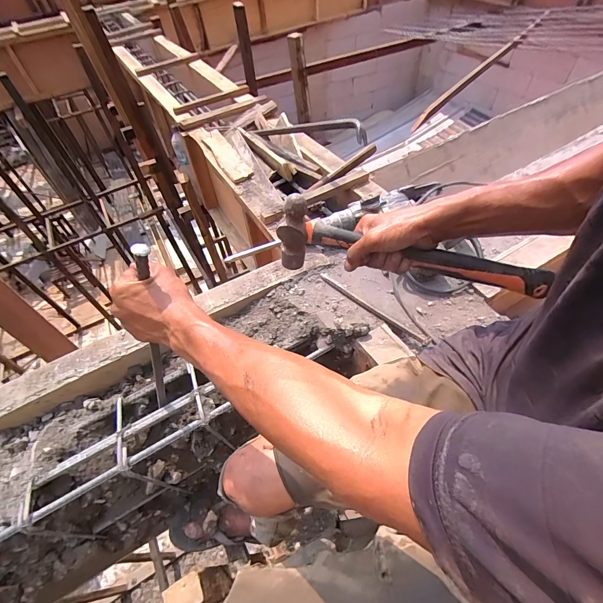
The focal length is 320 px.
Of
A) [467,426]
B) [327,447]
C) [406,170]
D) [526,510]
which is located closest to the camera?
[526,510]

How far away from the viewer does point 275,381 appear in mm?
236

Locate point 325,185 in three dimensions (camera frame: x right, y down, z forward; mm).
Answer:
(65, -310, 869)

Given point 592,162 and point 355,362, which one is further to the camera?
point 355,362

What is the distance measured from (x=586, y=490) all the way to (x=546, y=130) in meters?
1.58

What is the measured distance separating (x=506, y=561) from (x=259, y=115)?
133.1 cm

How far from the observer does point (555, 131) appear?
126.0 centimetres

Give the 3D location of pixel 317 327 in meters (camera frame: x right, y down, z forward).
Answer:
(0.033, 0.054, 0.646)

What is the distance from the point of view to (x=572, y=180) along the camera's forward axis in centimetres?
35.4

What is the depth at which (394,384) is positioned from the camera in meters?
0.42

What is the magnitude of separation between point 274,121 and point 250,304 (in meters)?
0.77

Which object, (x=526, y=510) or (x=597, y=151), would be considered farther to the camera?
(x=597, y=151)

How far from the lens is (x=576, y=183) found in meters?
0.35

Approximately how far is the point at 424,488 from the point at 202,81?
1830 millimetres

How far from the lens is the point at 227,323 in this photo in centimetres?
67.2

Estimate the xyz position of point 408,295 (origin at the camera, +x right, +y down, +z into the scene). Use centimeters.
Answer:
(22.2, -1.1, 66.4)

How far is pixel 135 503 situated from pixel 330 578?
0.50 metres

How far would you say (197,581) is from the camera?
52.1 cm

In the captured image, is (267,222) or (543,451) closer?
(543,451)

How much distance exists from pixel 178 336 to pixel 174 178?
1914 millimetres

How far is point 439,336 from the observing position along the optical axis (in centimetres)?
60.3

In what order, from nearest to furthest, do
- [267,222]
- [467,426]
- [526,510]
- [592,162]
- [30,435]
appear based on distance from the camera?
[526,510], [467,426], [592,162], [30,435], [267,222]

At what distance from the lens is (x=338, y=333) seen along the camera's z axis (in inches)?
24.50
